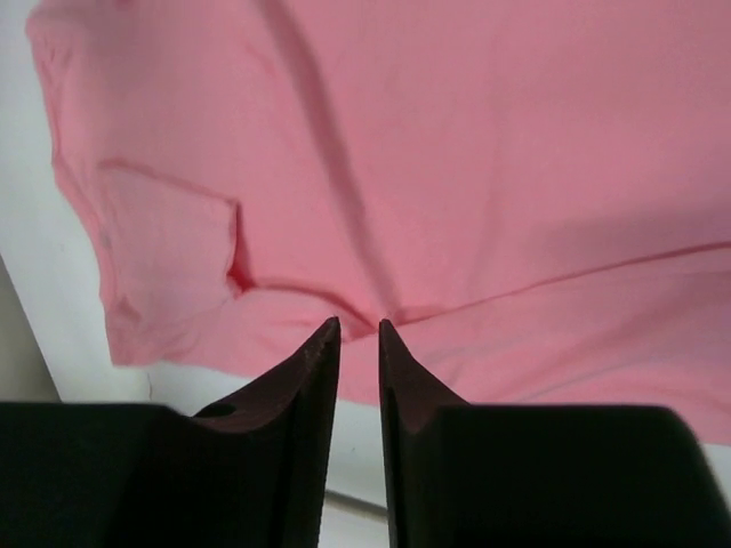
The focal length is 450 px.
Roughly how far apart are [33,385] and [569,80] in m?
0.84

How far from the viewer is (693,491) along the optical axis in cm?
3.0

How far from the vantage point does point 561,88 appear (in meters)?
0.21

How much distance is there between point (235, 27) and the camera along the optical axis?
0.29 meters

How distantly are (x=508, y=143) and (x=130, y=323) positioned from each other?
427mm

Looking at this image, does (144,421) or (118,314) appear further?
(118,314)

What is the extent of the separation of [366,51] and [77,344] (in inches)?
21.78

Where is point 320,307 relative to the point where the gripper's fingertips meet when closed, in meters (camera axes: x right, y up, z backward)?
(-0.034, -0.008, -0.178)

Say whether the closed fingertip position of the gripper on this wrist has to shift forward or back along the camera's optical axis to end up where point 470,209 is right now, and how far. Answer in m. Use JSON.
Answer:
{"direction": "forward", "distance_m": 0.102}

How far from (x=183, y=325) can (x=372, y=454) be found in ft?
0.71

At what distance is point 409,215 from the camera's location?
27.2 centimetres

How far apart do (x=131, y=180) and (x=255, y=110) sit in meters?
0.16

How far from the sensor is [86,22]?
36.5 cm

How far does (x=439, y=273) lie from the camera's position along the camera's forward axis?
0.896 ft

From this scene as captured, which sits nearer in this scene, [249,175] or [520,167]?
[520,167]

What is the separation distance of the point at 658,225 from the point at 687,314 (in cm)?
4.6

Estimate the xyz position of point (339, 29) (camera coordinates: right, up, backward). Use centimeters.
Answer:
(-2.1, 13.9, -25.6)

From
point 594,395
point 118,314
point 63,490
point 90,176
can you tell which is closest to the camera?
point 63,490

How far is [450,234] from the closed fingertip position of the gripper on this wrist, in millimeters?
129

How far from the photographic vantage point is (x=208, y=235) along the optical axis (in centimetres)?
36.5

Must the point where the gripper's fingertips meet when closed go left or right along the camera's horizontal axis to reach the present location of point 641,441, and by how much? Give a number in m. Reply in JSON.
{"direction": "right", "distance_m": 0.025}

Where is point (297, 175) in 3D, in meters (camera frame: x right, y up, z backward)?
(-0.053, 0.065, -0.304)

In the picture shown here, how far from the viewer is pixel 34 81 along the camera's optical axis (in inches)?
16.99

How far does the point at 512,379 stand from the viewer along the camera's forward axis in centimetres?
27.1

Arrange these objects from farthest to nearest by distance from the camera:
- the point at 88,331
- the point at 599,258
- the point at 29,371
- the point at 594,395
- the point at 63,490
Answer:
the point at 29,371, the point at 88,331, the point at 594,395, the point at 599,258, the point at 63,490

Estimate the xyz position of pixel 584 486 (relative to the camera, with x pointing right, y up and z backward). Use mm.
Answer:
(14, -15, -30)

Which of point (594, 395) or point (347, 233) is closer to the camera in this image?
point (594, 395)
